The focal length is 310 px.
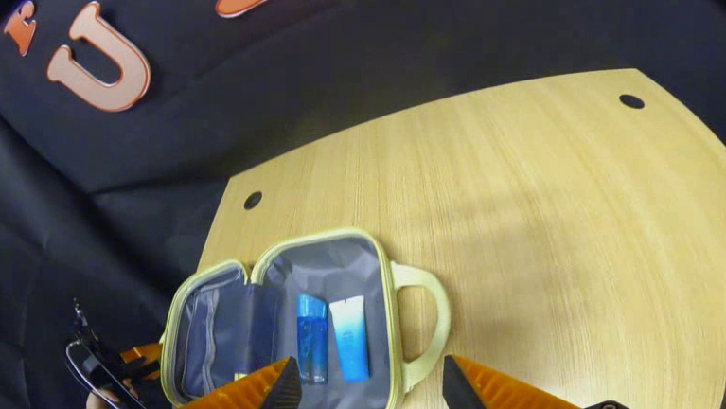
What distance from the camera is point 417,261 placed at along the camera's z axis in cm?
42.2

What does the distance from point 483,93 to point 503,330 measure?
547mm

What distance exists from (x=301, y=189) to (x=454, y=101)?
0.402 meters

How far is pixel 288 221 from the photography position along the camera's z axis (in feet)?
1.978

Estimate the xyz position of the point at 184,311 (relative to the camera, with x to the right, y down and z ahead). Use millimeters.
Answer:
(-350, 224, 485)

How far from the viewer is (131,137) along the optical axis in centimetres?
56.3

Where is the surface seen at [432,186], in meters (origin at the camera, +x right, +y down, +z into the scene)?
(0.115, -0.036, 0.499)

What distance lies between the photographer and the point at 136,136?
568 millimetres

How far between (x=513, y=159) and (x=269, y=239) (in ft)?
1.604

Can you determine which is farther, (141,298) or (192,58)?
(141,298)

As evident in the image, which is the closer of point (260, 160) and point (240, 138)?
point (240, 138)

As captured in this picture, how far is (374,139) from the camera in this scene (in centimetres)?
65.0

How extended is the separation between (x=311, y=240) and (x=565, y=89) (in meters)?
0.620

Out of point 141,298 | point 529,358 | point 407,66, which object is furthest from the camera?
point 141,298

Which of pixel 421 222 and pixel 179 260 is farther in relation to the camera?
pixel 179 260

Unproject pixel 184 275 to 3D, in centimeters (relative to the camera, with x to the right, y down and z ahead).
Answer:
(-62.0, 26.0, 89.8)

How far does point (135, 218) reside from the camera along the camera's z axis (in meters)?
0.702

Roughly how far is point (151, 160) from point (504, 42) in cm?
85.2

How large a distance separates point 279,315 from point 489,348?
308 millimetres

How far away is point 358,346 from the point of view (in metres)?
0.333

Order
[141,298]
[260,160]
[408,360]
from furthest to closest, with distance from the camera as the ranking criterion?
[141,298], [260,160], [408,360]

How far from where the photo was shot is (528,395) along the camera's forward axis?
86 millimetres

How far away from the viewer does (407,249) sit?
0.444m
